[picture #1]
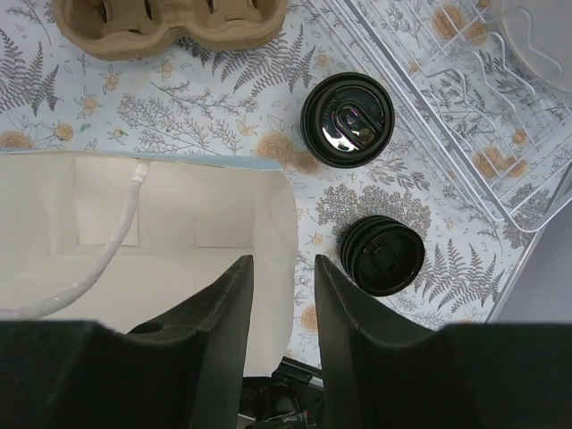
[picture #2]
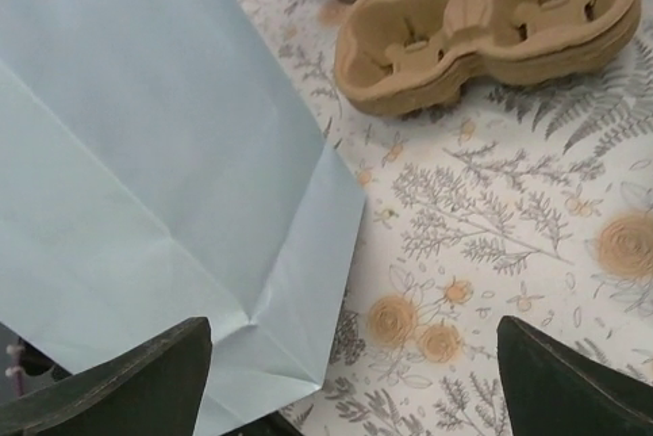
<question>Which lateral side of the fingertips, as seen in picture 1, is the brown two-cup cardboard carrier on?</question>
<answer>left</answer>
